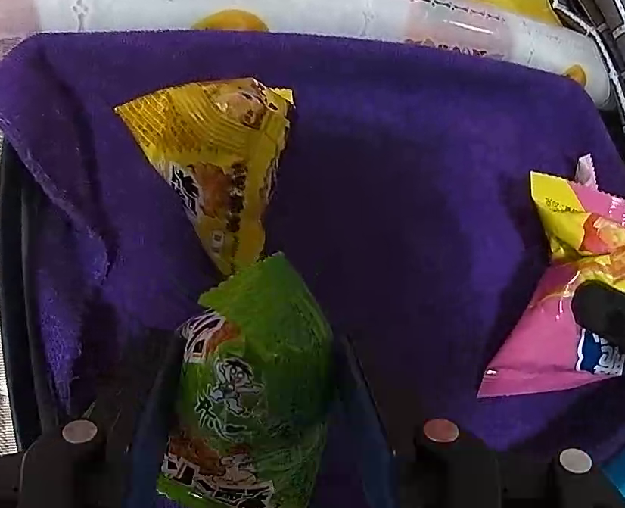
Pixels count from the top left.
What distance separates pixel (4, 240) from the camera (meters)? Tell me briefly. Answer: Roughly 0.111 metres from the viewpoint.
Measure the straight-line distance from the green snack packet at (247, 401) to the purple cloth at (418, 182). I need it in meters. Tell me briefly. Answer: ~0.146 metres
Guess how far the green snack packet at (247, 401) is from the lens. I need it in meters. Tell me briefly. Answer: Close to 0.101 metres.
How far is it from pixel (209, 383) over to pixel (442, 106) (meters)? Answer in a sentence. Answer: I get 0.193 metres.
In this photo, does pixel (442, 106) lie less than 0.3 metres from the point the shot was taken from? Answer: yes
Of the two, pixel (267, 123) and pixel (536, 335), which is closest to the camera? Tell me briefly. Answer: Going with pixel (267, 123).
Distance between pixel (536, 335) and pixel (125, 2) please
I need it in meters. Tell me briefly. Answer: Around 0.206 metres.
